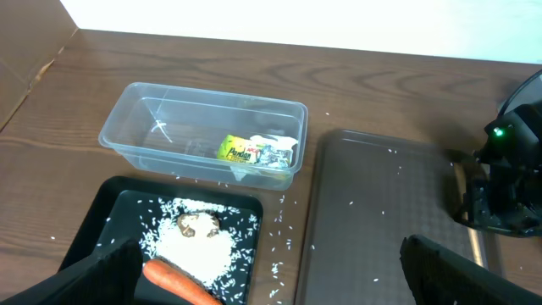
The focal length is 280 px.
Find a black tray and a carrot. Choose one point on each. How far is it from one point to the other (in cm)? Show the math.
Black tray: pixel (351, 270), depth ~ 42.0 cm
Carrot: pixel (163, 275), depth ~ 39.3 cm
Difference across the image ~ 27.8 cm
Depth difference = 42.0 - 39.3 = 2.7 cm
Distance = sqrt(difference across the image**2 + depth difference**2) = sqrt(27.8**2 + 2.7**2) = 27.9 cm
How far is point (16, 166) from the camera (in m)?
0.506
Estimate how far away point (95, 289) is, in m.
0.071
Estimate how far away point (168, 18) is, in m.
0.655
